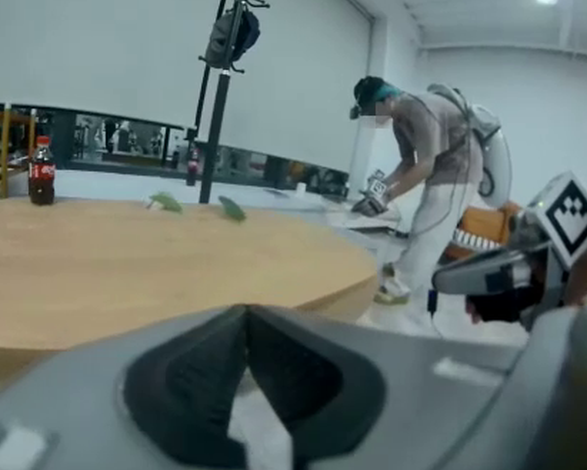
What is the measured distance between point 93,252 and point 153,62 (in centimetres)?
123.2

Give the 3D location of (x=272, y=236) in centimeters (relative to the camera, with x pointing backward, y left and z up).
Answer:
(-53.6, 5.2, -0.4)

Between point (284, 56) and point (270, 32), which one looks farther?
point (284, 56)

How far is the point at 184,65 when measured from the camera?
0.916 m

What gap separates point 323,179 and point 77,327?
226.1cm

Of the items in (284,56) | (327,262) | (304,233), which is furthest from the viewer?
(284,56)

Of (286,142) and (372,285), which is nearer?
(372,285)

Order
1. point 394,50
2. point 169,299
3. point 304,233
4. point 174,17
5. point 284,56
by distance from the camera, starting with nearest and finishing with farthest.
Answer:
point 169,299, point 304,233, point 174,17, point 284,56, point 394,50

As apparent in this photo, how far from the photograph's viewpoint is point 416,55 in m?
2.270

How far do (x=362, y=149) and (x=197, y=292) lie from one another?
2308mm

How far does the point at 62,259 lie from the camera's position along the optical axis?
193 millimetres

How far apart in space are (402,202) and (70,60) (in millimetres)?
3403

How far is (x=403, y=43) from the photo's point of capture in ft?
6.540

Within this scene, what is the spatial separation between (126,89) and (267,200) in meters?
1.139

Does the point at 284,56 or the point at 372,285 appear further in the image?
the point at 284,56

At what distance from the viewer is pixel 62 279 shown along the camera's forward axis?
0.168m

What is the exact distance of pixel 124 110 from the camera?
2.662 feet

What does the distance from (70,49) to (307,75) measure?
168.4 centimetres

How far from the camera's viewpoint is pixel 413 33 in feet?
6.660

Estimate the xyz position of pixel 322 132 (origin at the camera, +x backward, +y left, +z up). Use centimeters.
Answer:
(-183.8, -28.7, 91.0)

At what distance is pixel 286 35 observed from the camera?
1.249 metres

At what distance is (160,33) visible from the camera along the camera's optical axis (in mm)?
740

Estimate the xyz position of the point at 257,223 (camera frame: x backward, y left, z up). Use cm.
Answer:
(-60.7, 9.9, 3.1)
